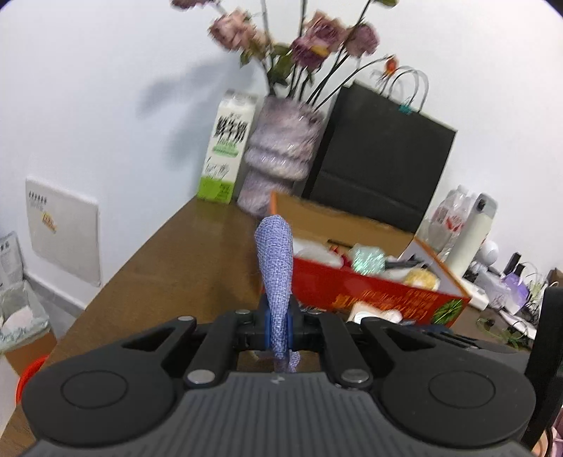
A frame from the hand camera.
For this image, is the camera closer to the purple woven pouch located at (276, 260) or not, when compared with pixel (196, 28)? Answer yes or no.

yes

